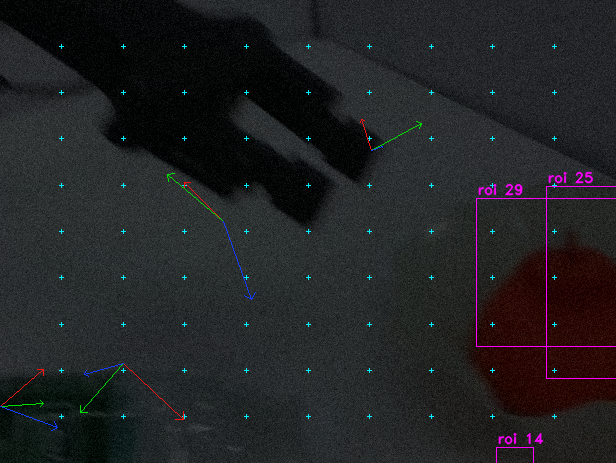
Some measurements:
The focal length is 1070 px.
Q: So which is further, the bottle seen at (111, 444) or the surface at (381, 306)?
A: The surface at (381, 306) is the farther one.
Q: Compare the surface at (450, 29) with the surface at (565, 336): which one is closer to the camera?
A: The surface at (565, 336) is closer to the camera.
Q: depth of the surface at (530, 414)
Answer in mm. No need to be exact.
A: Roughly 492mm from the viewpoint.
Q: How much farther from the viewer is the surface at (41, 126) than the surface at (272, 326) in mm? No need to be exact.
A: 271mm farther.
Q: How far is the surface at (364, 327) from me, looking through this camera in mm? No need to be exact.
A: That's 585mm.
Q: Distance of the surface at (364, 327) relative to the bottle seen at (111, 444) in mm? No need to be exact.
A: I'd say 187mm.
